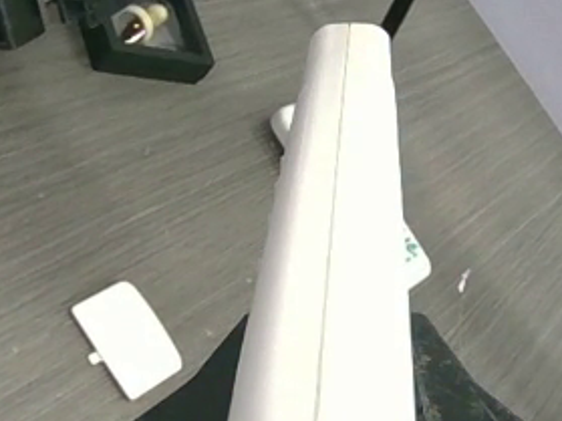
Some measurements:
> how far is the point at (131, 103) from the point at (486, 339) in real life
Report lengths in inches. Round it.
They're about 11 in apart.
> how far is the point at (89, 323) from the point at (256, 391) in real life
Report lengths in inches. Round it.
They're about 13 in apart.
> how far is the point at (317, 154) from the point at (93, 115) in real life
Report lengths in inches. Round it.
They're about 14 in apart.
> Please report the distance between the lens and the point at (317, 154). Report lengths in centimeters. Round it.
12 cm.
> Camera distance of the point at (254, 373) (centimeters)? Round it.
The depth is 8 cm.
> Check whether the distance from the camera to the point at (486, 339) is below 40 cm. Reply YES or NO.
NO
